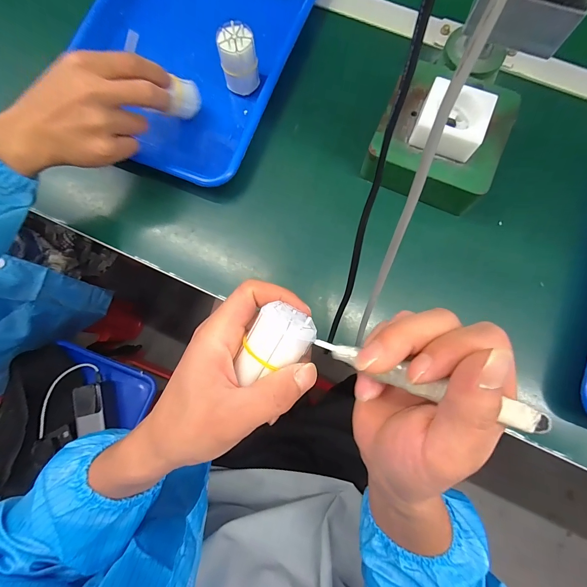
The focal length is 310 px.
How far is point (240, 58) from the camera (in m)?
0.329
